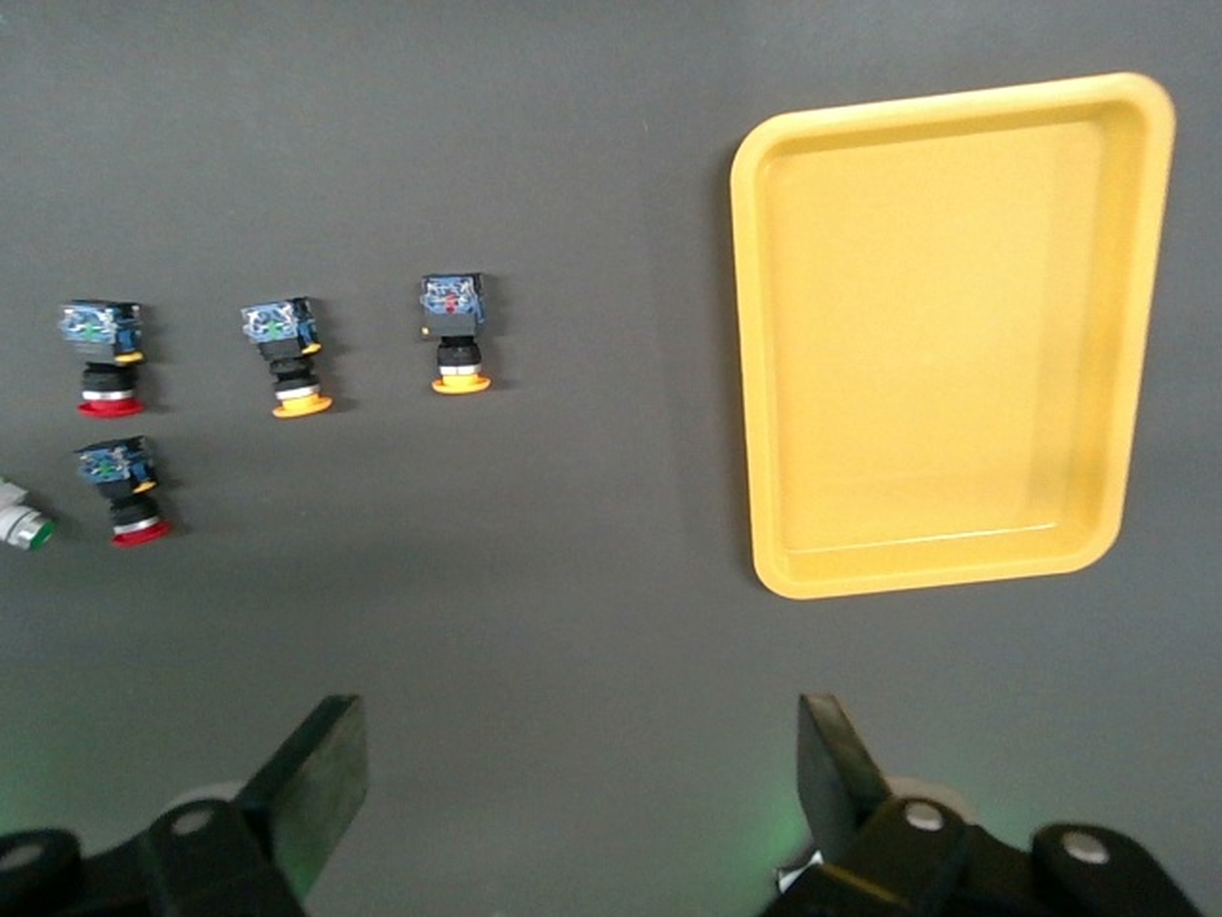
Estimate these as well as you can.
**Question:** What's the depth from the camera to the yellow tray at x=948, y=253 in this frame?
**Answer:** approximately 19.1 in

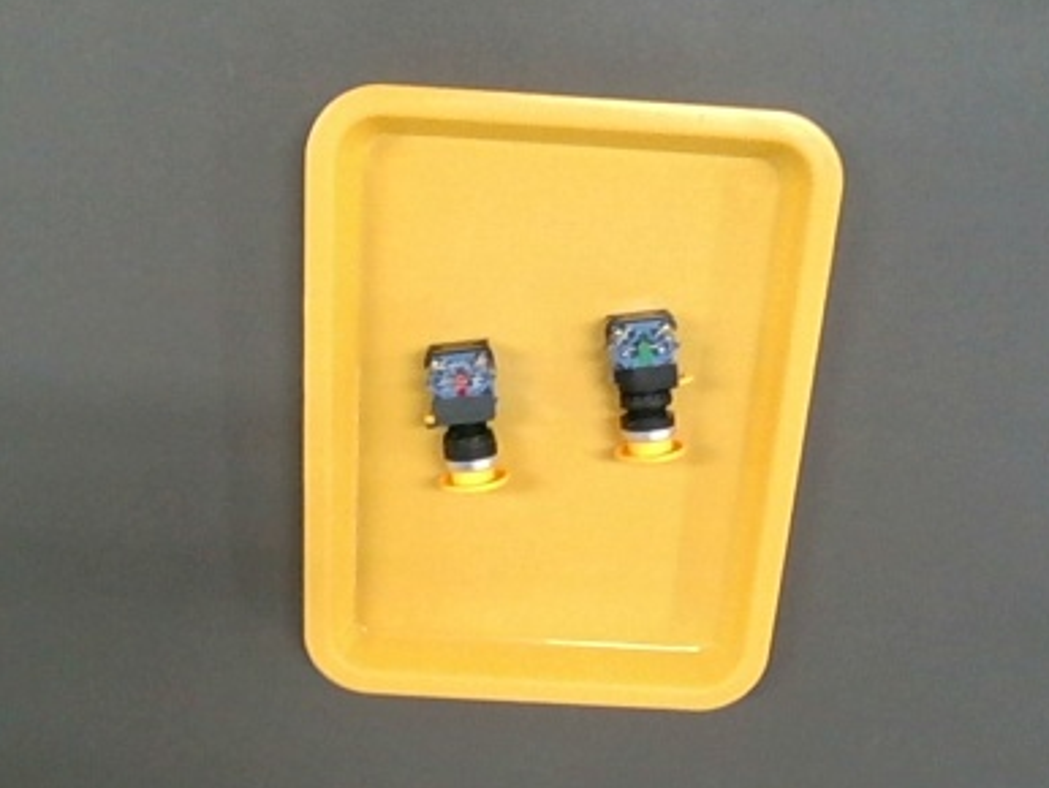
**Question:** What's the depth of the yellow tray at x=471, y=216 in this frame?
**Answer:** approximately 21.6 in

